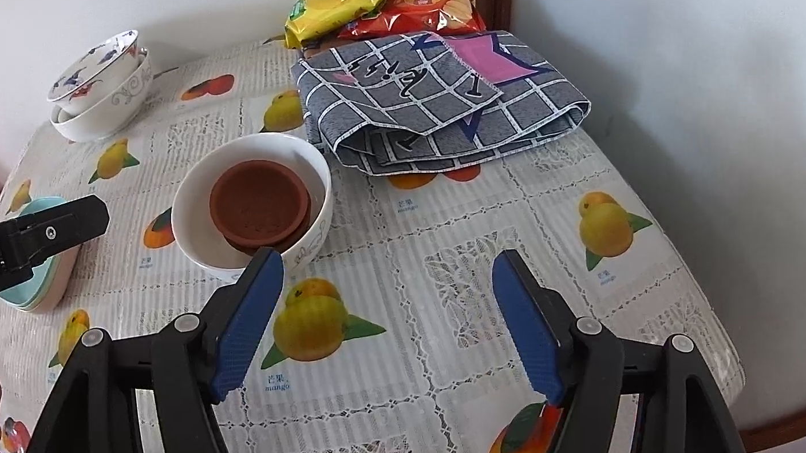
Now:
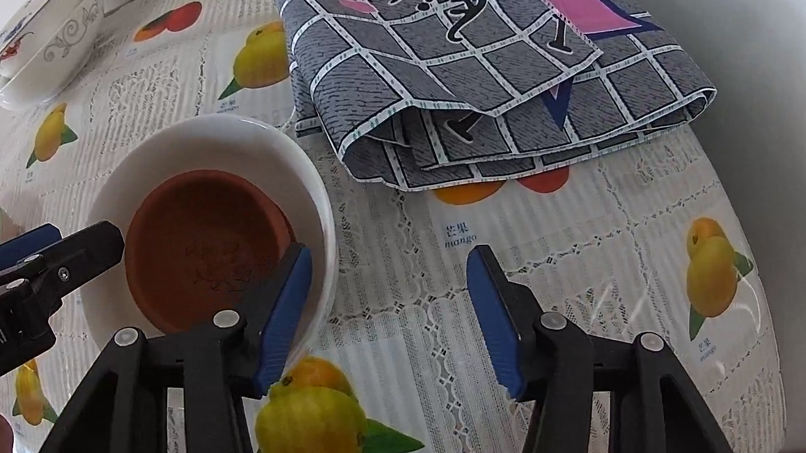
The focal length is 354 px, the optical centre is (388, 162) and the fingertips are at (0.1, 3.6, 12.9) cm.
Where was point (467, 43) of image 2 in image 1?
[413, 97]
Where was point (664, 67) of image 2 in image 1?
[547, 94]
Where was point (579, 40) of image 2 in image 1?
[487, 88]
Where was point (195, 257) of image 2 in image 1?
[248, 213]
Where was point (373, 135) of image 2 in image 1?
[353, 146]
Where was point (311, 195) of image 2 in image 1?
[321, 178]
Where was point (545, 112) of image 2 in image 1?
[460, 133]
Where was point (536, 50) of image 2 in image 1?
[457, 97]
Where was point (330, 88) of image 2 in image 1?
[329, 119]
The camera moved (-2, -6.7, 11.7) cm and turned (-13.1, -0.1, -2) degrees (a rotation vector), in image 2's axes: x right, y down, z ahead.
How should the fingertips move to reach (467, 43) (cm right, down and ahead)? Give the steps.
In image 1: (413, 97)
Lens distortion: too large to triangulate
Depth ≈ 20.2 cm
Right of the camera ≈ 4.8 cm
Down from the camera ≈ -7.2 cm
Offset = (right, down, depth) − fingertips = (4.8, -7.2, 20.2) − (0.1, 3.6, 12.9) = (4.7, -10.8, 7.3) cm
Between the fingers? no
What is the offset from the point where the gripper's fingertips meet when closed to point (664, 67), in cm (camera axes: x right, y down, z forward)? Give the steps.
In image 1: (547, 94)
Lens distortion: too large to triangulate
Depth ≈ 16.7 cm
Right of the camera ≈ 17.5 cm
Down from the camera ≈ -6.0 cm
Offset = (right, down, depth) − fingertips = (17.5, -6.0, 16.7) − (0.1, 3.6, 12.9) = (17.4, -9.6, 3.8) cm
Between the fingers? no
